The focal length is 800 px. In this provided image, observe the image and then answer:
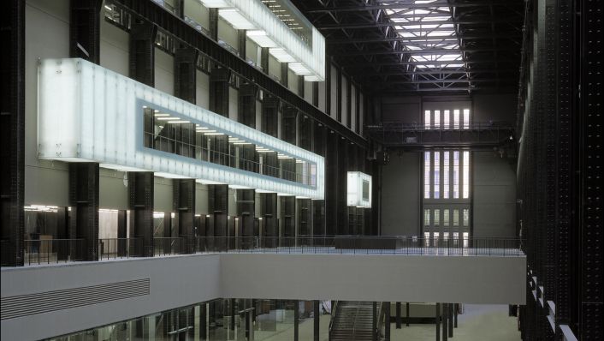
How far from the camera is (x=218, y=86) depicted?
55.7 m

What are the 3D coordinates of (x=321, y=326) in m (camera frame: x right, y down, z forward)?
(1.28, 10.38, 53.25)

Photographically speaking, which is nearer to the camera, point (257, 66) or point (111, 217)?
point (111, 217)

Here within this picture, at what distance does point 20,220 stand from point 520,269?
97.5ft

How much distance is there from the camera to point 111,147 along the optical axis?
120ft

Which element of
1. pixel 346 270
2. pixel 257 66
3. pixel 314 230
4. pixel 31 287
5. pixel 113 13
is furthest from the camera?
pixel 314 230

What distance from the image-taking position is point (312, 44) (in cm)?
6931

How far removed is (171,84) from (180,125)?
606 cm

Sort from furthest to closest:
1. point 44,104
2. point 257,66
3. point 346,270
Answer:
point 257,66 → point 346,270 → point 44,104

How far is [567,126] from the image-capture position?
75.4 ft

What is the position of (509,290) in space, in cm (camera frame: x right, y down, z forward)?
(1247, 722, 4816)

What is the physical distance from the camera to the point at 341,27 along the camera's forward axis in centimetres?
7338

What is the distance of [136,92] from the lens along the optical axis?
38719 millimetres

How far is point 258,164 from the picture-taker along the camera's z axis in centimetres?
5831

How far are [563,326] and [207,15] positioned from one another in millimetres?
36414

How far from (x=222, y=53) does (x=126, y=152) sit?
55.6ft

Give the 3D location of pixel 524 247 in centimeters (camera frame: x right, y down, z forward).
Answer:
(1675, 578, 6047)

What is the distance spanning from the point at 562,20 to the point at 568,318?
344 inches

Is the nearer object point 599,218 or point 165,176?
point 599,218

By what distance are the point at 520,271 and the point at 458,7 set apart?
98.0 ft

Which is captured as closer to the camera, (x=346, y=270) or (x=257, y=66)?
(x=346, y=270)

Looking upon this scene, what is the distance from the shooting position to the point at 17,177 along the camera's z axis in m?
30.9

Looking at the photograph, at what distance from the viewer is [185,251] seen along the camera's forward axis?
48.2 m
